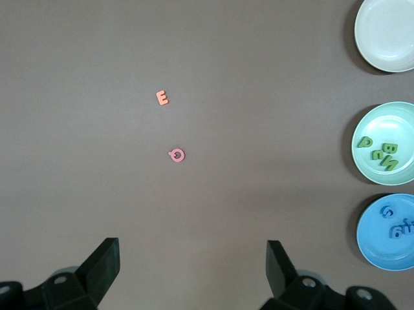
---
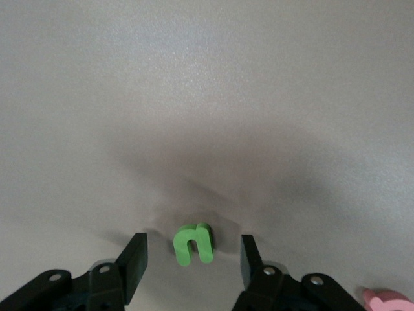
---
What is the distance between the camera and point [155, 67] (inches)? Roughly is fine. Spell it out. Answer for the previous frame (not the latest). Twenty-four inches
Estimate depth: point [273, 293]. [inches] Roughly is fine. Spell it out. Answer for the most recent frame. Four inches
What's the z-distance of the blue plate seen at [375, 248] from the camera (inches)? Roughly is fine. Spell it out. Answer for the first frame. Twenty-five inches
